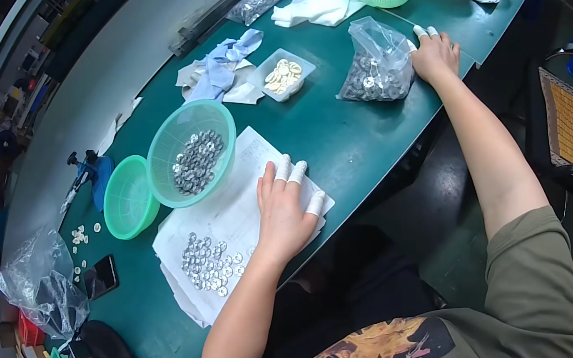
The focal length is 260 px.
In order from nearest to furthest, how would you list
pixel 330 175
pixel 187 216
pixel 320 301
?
pixel 330 175 < pixel 187 216 < pixel 320 301

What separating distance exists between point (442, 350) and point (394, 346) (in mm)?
70

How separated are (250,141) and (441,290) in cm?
98.9

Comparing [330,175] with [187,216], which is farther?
[187,216]

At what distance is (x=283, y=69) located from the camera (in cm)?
44.1

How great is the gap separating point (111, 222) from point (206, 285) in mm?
252

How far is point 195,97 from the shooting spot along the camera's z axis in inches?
19.98

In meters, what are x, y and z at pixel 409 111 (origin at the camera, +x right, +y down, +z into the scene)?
(0.200, -0.112, 0.376)

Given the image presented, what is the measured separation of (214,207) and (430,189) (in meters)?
0.964

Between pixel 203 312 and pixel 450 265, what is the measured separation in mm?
1003

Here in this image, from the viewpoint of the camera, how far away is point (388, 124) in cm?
37.9

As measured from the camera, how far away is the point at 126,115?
58.9 centimetres

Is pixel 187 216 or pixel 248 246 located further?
pixel 187 216

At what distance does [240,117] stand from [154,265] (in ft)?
1.078

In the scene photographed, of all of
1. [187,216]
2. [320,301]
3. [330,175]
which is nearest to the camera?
[330,175]

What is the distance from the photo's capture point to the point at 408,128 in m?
0.370

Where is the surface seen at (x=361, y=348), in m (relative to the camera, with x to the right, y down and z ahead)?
(0.097, 0.226, 0.278)

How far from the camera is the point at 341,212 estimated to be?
36.1cm

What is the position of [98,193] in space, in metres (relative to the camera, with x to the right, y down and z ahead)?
(-0.478, 0.031, 0.521)

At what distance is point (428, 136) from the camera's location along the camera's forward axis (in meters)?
0.820

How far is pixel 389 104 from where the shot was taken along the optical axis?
0.386m

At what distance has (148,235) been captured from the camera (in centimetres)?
45.1
